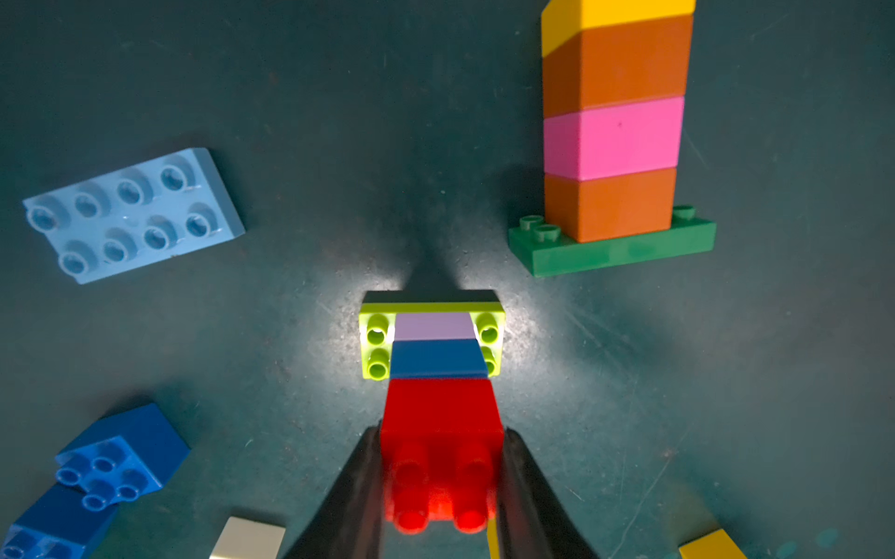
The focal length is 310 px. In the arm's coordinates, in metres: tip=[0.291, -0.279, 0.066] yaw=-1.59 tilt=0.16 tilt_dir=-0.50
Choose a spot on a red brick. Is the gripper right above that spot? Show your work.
Red brick: pixel (441, 425)
Going straight down, the gripper lands at: (443, 449)
Gap right in the image: about -0.001 m
Gap up in the image: about 0.021 m
Image right, in the arm's axes = (cos(yaw), sin(yaw)) = (cos(-1.59), sin(-1.59)) = (-0.019, -1.000)
Image up, in the arm's axes = (-sin(yaw), cos(yaw)) = (1.000, -0.019)
Move = gap right * image right + gap up * image up = -0.001 * (-0.019, -1.000) + 0.021 * (1.000, -0.019) = (0.021, 0.001) m
Goal = tip + move = (0.291, -0.279) + (0.021, 0.001) = (0.312, -0.278) m
Length of the move = sqrt(0.021^2 + 0.001^2) = 0.021 m
Lined up (within 0.02 m)? 0.021 >= 0.02, so no
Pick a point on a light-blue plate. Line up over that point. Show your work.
Light-blue plate: pixel (133, 213)
Going straight down, the gripper lands at: (443, 449)
Gap right in the image: about -0.107 m
Gap up in the image: about 0.061 m
Image right, in the arm's axes = (cos(yaw), sin(yaw)) = (cos(-1.59), sin(-1.59)) = (-0.019, -1.000)
Image up, in the arm's axes = (-sin(yaw), cos(yaw)) = (1.000, -0.019)
Move = gap right * image right + gap up * image up = -0.107 * (-0.019, -1.000) + 0.061 * (1.000, -0.019) = (0.063, 0.106) m
Goal = tip + move = (0.291, -0.279) + (0.063, 0.106) = (0.354, -0.173) m
Length of the move = sqrt(0.063^2 + 0.106^2) = 0.123 m
Lined up before moving (within 0.02 m)? 0.123 >= 0.02, so no
